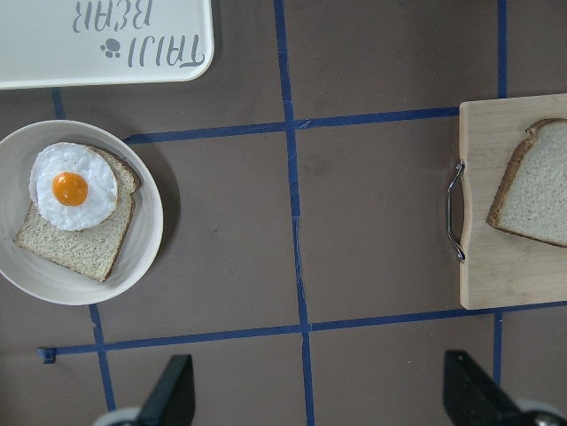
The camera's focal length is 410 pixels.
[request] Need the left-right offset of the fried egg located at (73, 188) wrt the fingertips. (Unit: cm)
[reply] My estimate is 23.1cm left.
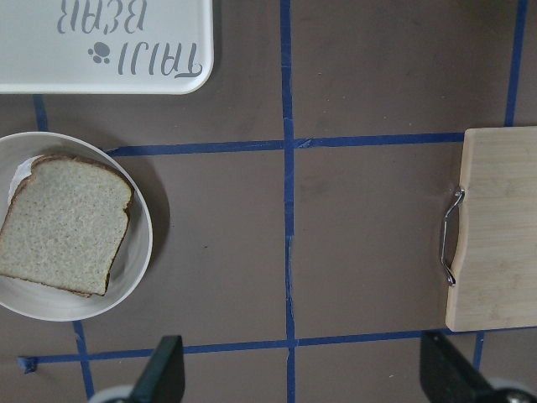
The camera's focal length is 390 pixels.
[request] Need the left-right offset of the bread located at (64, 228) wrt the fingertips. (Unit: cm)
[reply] My estimate is 21.1cm left.
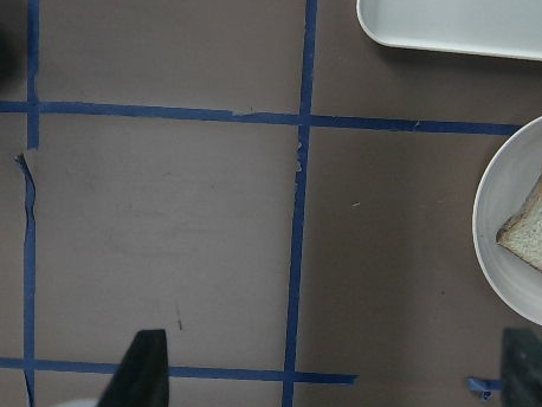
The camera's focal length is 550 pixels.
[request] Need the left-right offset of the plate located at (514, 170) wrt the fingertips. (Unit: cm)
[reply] My estimate is 18.7cm right.
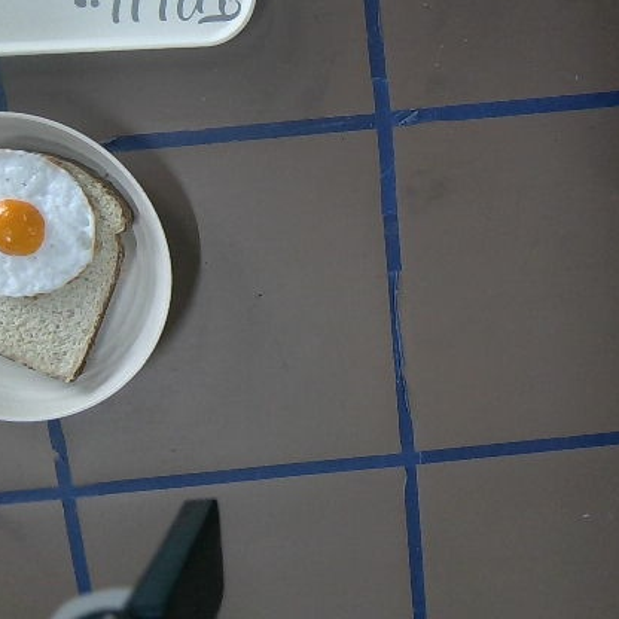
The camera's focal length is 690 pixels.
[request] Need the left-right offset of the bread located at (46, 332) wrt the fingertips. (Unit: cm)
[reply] My estimate is 22.7cm left.
